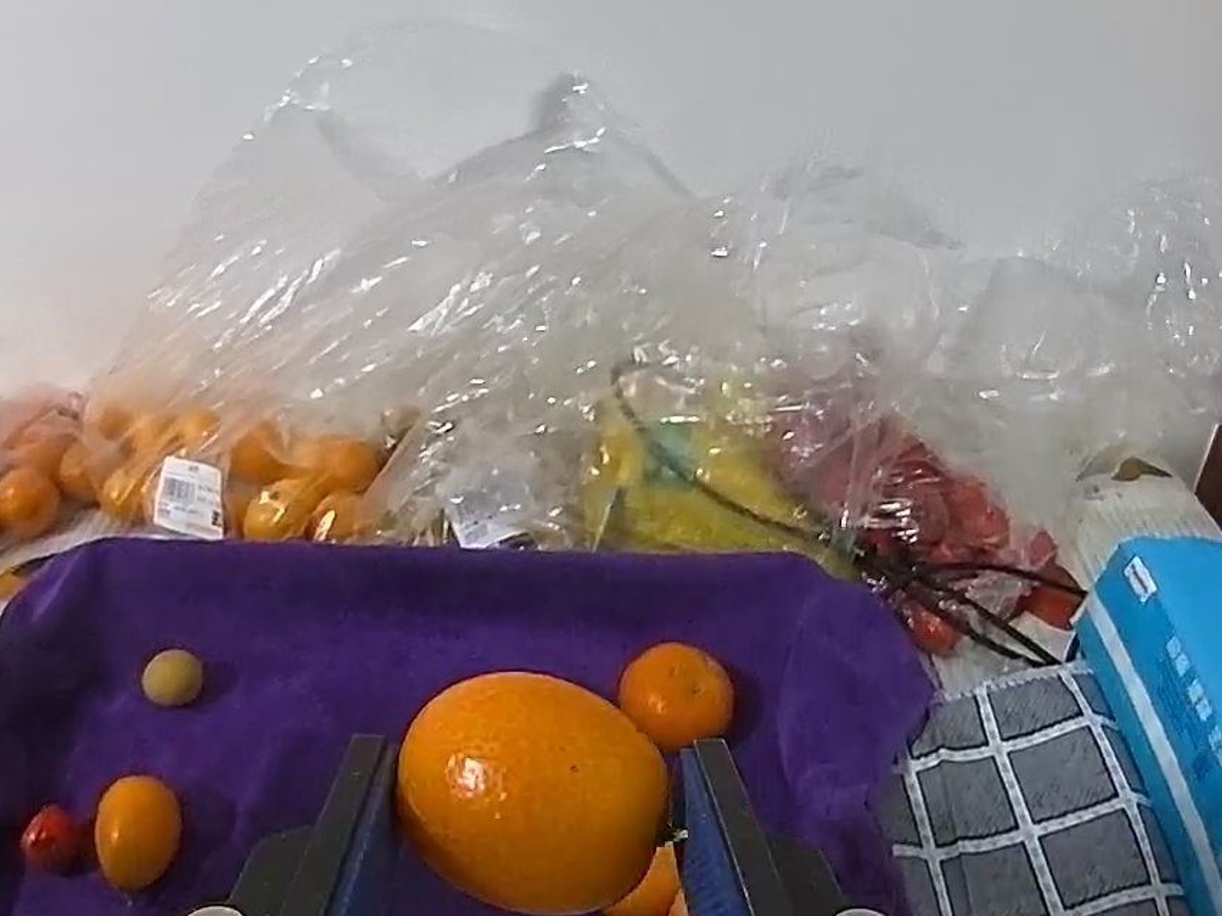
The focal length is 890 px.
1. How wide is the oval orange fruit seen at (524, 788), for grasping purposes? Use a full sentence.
The oval orange fruit seen at (524, 788) measures 36 mm across.
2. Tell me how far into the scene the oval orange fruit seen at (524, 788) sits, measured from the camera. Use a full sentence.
From where the picture was taken, the oval orange fruit seen at (524, 788) is about 107 mm away.
